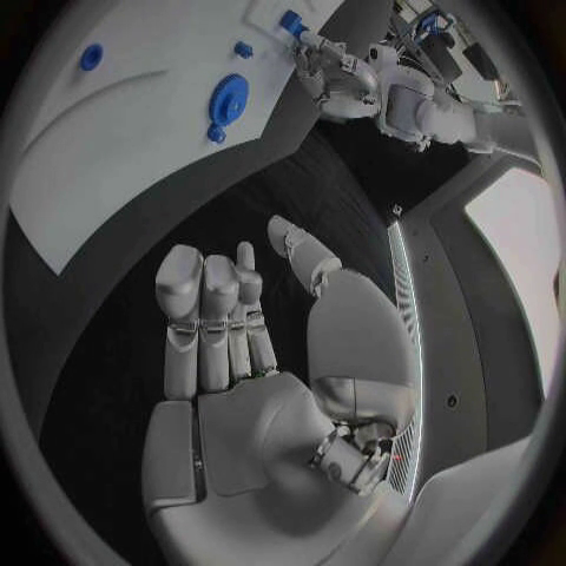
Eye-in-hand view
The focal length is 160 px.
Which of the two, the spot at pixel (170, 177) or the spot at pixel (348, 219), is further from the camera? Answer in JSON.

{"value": "spot at pixel (348, 219)"}

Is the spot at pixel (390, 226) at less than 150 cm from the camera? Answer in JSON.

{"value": false}

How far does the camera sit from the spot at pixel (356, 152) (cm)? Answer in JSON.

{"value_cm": 200}

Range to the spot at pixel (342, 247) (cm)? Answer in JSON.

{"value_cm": 116}

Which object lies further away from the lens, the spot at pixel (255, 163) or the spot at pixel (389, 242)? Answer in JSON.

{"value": "spot at pixel (389, 242)"}

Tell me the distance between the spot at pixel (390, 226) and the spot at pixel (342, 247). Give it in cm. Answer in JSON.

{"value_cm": 218}

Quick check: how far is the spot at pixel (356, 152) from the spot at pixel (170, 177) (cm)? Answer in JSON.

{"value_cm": 275}

